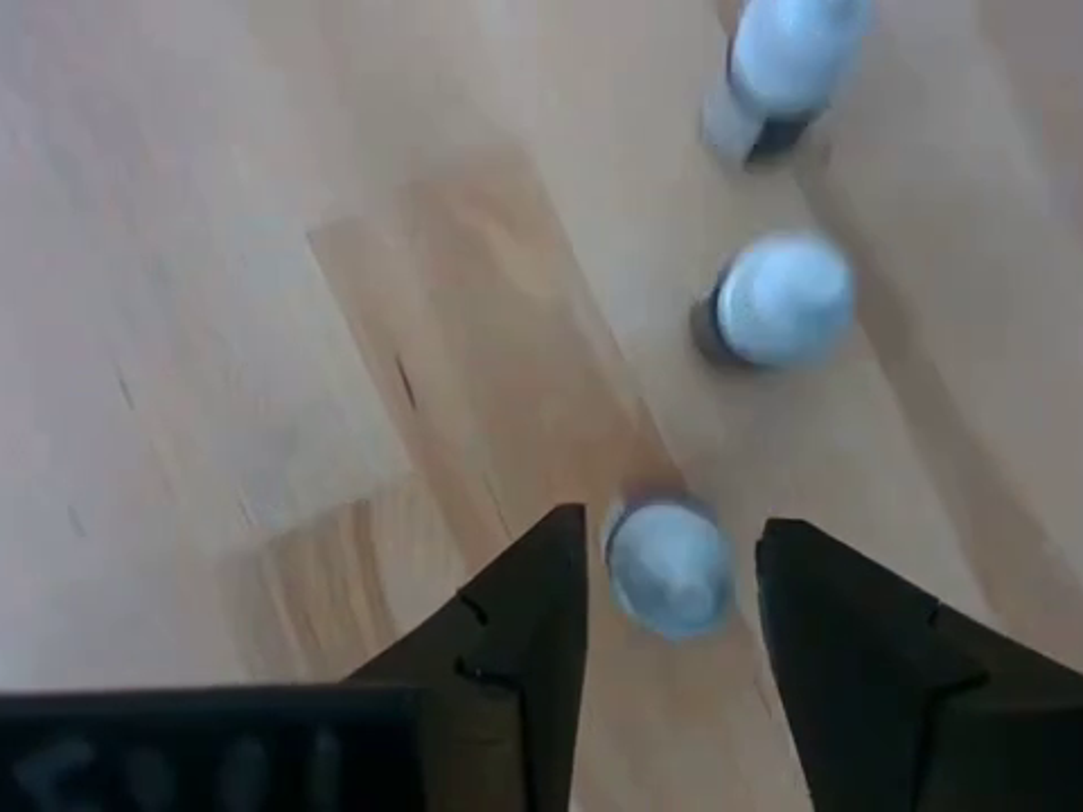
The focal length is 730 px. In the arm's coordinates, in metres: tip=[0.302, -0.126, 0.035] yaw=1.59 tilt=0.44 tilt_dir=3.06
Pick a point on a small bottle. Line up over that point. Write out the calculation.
Small bottle: at (806, 66)
Going straight down, the gripper lands at: (682, 540)
Error right in the image ~ 0.017 m
Error up in the image ~ 0.068 m
Image right, in the arm's axes = (cos(yaw), sin(yaw)) = (cos(1.59), sin(1.59)) = (-0.019, 1.000)
Image up, in the arm's axes = (-sin(yaw), cos(yaw)) = (-1.000, -0.019)
Move = error right * image right + error up * image up = 0.017 * (-0.019, 1.000) + 0.068 * (-1.000, -0.019) = (-0.068, 0.016) m
New position = tip + move = (0.302, -0.126) + (-0.068, 0.016) = (0.234, -0.110) m
Length of the move = sqrt((-0.068)**2 + 0.016**2) = 0.070 m
Lined up to begin with (within 0.02 m)? 0.070 >= 0.02, so no
